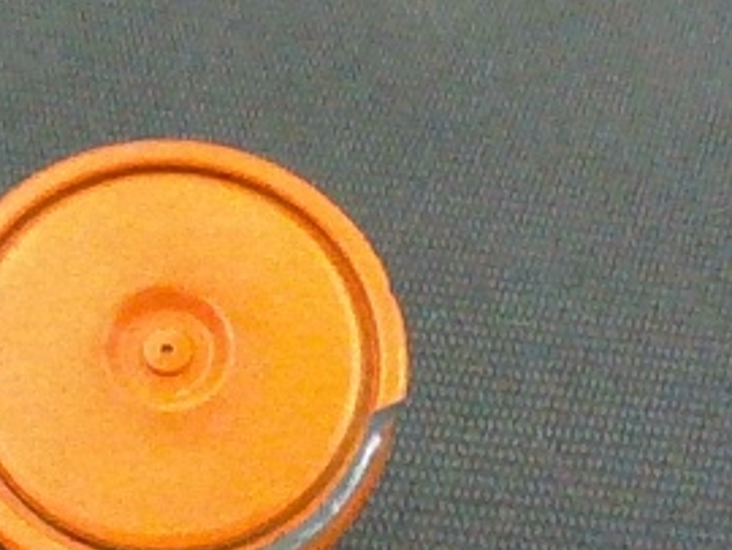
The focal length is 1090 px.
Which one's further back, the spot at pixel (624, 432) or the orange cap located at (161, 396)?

the spot at pixel (624, 432)

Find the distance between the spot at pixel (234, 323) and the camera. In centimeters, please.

approx. 9.5cm

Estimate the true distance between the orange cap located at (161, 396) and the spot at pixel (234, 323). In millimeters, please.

approx. 9mm

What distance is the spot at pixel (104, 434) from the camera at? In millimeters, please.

approx. 89mm

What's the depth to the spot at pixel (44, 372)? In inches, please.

approx. 3.6in

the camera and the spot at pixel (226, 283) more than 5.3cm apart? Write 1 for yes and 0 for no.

1

